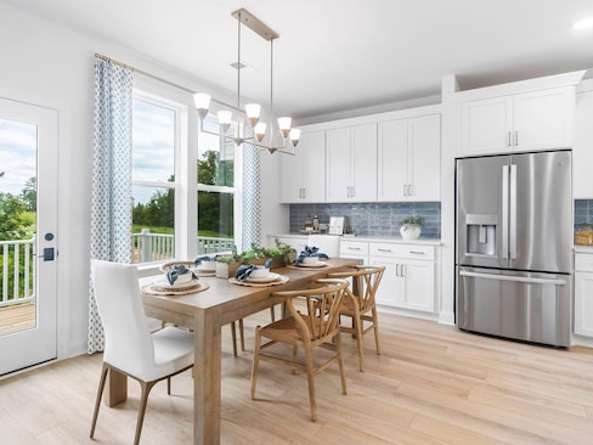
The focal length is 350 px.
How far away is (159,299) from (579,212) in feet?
14.5

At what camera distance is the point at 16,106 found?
2.58 m

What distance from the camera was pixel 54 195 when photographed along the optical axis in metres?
2.82

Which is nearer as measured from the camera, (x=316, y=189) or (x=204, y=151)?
(x=204, y=151)

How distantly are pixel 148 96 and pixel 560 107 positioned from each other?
13.6ft

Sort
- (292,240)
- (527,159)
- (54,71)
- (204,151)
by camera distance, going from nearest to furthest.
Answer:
(54,71)
(527,159)
(204,151)
(292,240)

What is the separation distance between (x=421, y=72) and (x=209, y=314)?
11.8 feet

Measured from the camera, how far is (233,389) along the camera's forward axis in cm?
249

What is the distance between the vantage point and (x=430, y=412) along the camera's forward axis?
2.27 metres

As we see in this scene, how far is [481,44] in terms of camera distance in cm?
332

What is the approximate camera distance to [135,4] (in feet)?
8.43

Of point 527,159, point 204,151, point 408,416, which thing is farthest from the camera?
point 204,151

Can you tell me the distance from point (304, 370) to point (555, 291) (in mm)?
2759

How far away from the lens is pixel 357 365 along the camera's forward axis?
294cm

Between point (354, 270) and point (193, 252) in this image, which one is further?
point (193, 252)

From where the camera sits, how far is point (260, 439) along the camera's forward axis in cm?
196

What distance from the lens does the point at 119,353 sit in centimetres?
186

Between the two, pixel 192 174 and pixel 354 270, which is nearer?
pixel 354 270

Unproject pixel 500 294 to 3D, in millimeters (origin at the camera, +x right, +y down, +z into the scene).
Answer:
(2082, 743, 3706)

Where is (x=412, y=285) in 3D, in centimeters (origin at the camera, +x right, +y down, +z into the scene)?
(140, 76, 433)

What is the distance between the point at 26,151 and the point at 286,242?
3376 mm

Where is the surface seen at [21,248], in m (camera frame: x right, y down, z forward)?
(-2.22, 0.21, 2.71)

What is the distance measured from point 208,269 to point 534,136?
3.46 m
